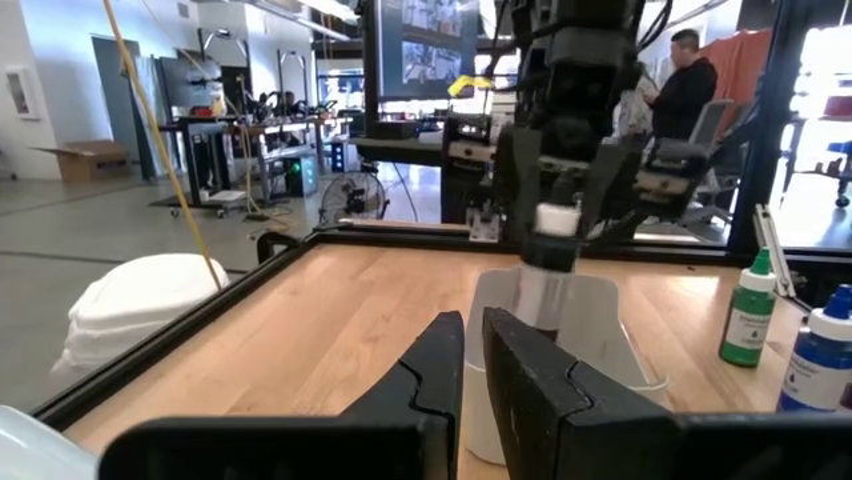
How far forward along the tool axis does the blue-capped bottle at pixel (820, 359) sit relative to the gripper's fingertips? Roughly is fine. 18 cm along the approach axis.
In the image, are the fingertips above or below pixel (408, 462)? The fingertips appear above pixel (408, 462) in the image.
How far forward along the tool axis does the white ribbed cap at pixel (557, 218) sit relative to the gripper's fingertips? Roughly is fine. 15 cm along the approach axis.
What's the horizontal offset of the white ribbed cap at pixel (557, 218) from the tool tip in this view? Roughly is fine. Best guess: 7 cm to the right.
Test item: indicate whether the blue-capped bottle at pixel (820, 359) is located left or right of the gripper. right
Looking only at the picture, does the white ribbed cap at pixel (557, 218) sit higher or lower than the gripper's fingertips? In the picture, the white ribbed cap at pixel (557, 218) appears higher than the gripper's fingertips.
